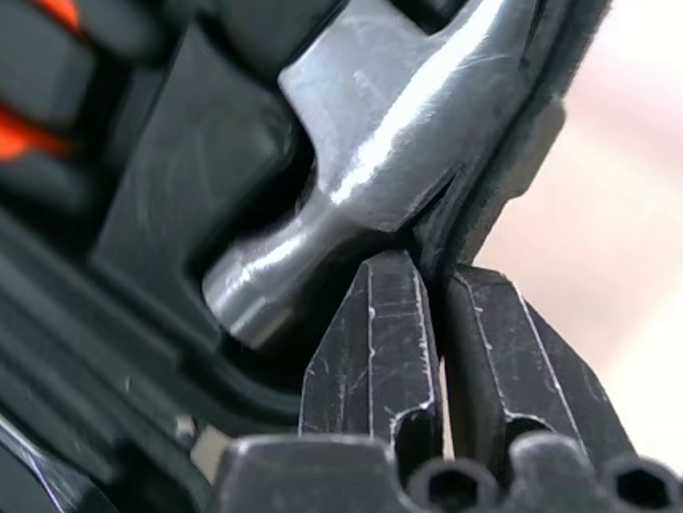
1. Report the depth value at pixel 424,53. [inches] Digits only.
2.9
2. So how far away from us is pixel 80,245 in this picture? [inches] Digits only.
4.1
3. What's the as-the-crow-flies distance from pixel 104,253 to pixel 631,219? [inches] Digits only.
6.0
